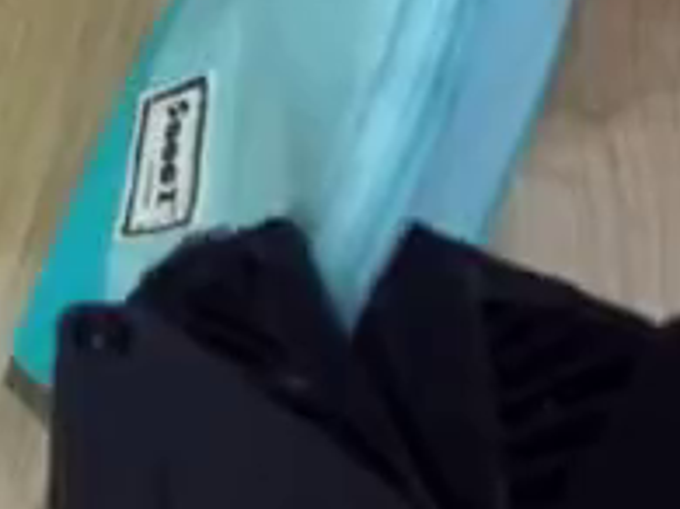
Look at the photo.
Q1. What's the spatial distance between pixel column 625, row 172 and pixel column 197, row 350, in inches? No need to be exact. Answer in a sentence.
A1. The straight-line distance between pixel column 625, row 172 and pixel column 197, row 350 is 7 in.

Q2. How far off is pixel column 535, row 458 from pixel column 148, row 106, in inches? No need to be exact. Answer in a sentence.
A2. The real-world distance between pixel column 148, row 106 and pixel column 535, row 458 is approximately 4 in.

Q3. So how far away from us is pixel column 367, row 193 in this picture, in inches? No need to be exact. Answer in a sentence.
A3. Looking through the camera, pixel column 367, row 193 is about 8 in away.

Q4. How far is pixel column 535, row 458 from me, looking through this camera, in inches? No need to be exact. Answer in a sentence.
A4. By my estimate, pixel column 535, row 458 is 6 in from the camera.

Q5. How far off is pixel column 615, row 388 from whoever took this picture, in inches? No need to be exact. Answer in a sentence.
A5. The range from the camera to pixel column 615, row 388 is 7 in.

